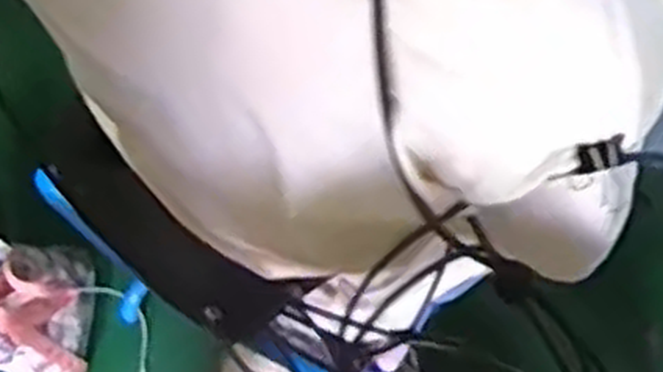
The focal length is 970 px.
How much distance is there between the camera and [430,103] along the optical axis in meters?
0.430

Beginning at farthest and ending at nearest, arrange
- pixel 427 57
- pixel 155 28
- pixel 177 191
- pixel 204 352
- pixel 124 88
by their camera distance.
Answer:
pixel 204 352 > pixel 177 191 > pixel 124 88 > pixel 155 28 > pixel 427 57

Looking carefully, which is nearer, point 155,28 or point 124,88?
point 155,28

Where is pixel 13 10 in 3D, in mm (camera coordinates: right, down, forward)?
(-473, -262, 1424)

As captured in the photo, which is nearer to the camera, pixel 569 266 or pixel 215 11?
pixel 215 11

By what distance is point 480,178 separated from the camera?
46.2 cm

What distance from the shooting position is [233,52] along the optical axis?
1.520ft

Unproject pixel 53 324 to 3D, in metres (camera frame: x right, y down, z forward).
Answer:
(-0.385, 0.192, 1.315)

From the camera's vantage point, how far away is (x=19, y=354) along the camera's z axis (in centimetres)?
128.7

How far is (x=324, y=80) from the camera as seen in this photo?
438 mm

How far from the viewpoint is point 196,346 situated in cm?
137.6

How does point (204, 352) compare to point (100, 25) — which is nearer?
point (100, 25)

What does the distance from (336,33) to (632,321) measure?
1106 millimetres

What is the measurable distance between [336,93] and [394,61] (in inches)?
1.39

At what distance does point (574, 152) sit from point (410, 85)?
0.347 feet

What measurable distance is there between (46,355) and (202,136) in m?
0.865

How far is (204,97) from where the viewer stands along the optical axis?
515mm

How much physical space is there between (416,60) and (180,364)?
40.90 inches

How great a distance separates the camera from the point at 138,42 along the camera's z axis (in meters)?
0.522

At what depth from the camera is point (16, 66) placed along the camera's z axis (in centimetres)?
145.5

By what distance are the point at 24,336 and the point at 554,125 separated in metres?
1.001

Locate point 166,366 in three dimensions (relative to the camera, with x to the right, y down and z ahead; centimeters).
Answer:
(-23.8, 26.1, 137.7)

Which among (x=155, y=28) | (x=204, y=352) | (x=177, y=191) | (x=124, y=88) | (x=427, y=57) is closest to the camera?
(x=427, y=57)
